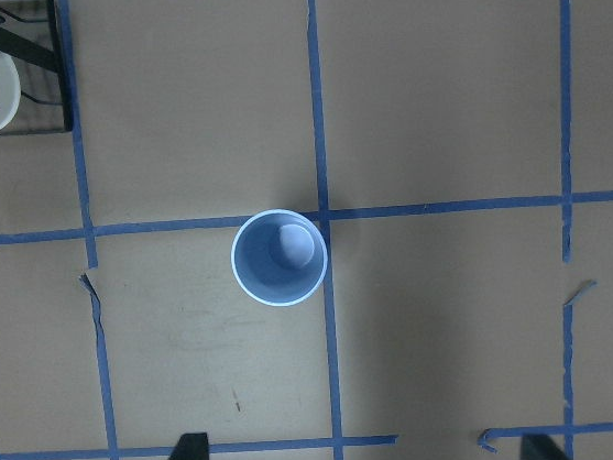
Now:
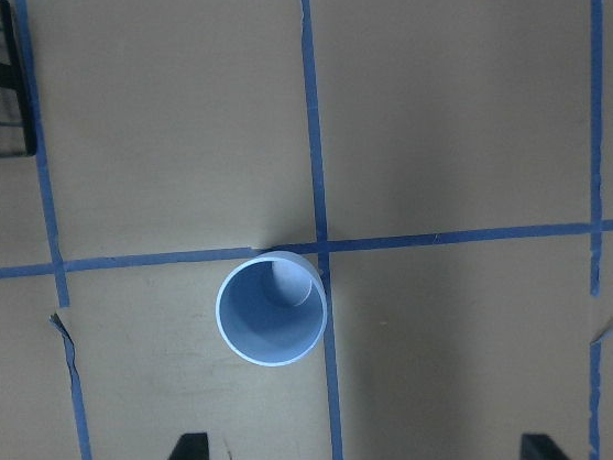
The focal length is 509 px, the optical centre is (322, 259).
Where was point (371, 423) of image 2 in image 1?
[364, 380]
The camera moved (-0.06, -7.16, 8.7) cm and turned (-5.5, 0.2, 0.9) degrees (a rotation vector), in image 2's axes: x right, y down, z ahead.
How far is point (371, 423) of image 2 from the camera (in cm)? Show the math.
Same point in image 1: (364, 380)
Lens distortion: small
Corrected for the turn = (364, 380) rotated by (5.5, -0.2, -0.9) degrees = (363, 329)
Disparity in y = 329 - 423 = -94 px
Pixels from centre = 329 - 259 = 70 px
Depth = (focal length * move down - pixels from centre * move ahead) / disparity = (509 * (-7.16) - 70 * 8.7) / (-94) = (-3644.44 - 609) / (-94) = -4253.44 / (-94) = 45.2 cm
